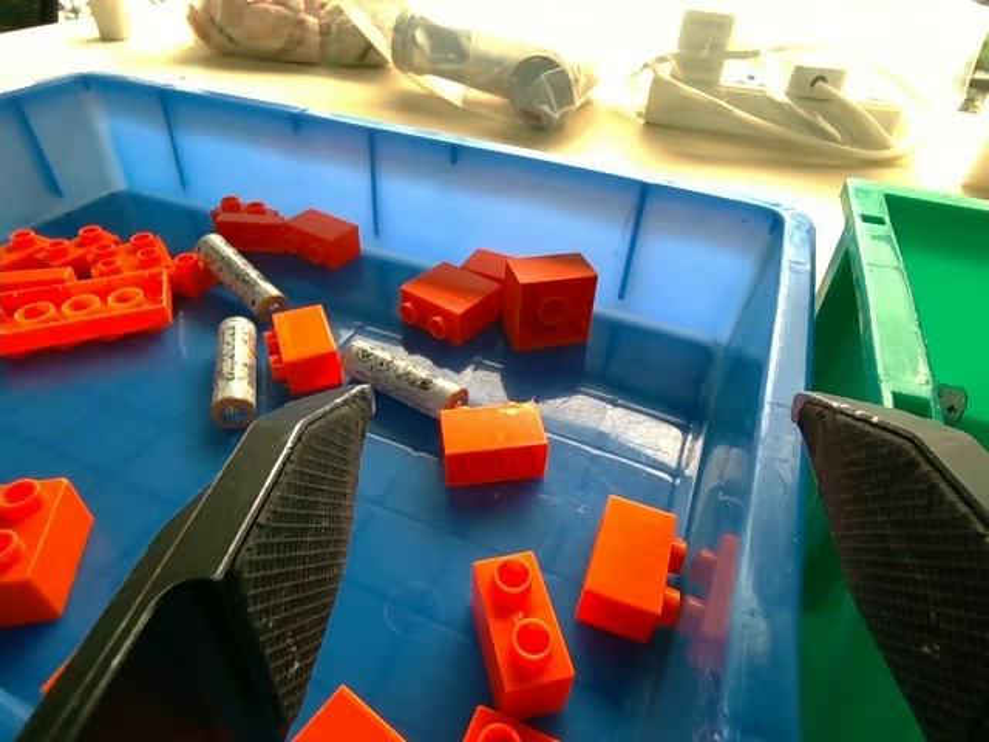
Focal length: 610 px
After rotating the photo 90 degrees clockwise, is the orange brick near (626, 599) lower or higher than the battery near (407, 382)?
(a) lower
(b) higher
a
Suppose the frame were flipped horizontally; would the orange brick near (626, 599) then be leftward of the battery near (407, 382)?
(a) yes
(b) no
a
